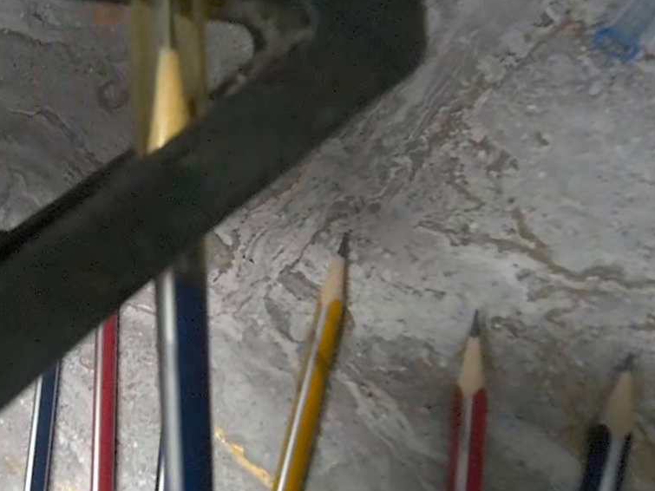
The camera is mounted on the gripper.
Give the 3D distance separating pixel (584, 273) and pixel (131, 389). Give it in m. 0.129
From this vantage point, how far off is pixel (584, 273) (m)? 0.174
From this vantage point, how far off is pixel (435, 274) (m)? 0.178
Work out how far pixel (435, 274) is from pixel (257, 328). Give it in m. 0.052
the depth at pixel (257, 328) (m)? 0.181
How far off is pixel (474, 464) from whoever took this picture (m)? 0.161
